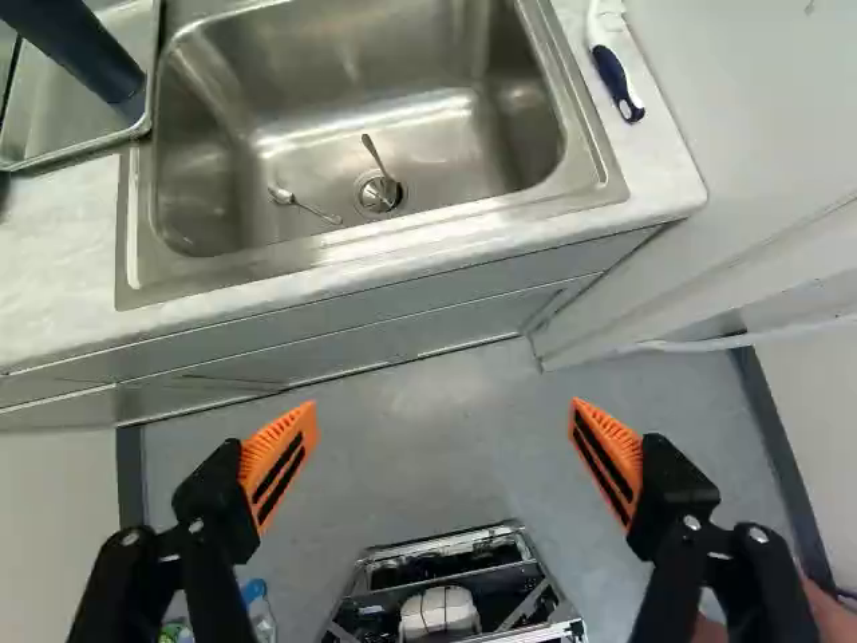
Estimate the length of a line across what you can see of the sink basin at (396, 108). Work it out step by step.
Real span ≈ 62.1 cm
Opposite edges: (123, 167), (578, 70)
Span in the image = √((578 - 123)² + (167 - 70)²) = 465 px
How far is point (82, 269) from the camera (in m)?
0.39
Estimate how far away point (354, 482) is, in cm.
115.4
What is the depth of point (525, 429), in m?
1.18
